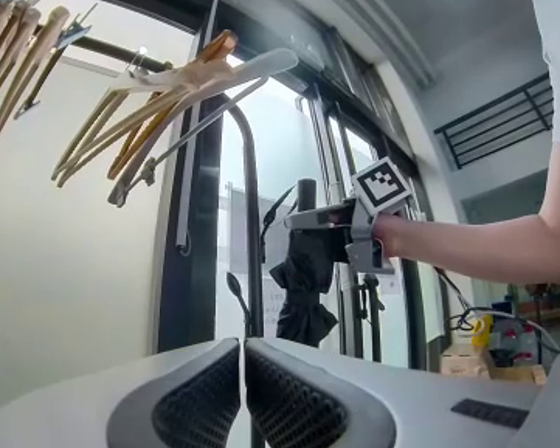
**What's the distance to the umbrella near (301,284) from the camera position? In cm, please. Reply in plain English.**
Measured from the camera, the umbrella near (301,284) is 36.4 centimetres away.

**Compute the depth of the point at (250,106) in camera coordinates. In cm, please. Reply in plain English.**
Relative to the camera, the point at (250,106) sits at a depth of 103.4 centimetres.

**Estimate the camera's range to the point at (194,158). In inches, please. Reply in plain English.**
The estimated depth of the point at (194,158) from the camera is 25.4 inches.

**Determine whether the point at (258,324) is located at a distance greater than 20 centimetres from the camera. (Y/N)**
Y

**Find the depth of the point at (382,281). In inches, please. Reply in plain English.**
The distance between the lens and the point at (382,281) is 51.8 inches.

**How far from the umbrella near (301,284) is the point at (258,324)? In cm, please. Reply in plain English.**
The estimated distance from the umbrella near (301,284) to the point at (258,324) is 9.5 centimetres.

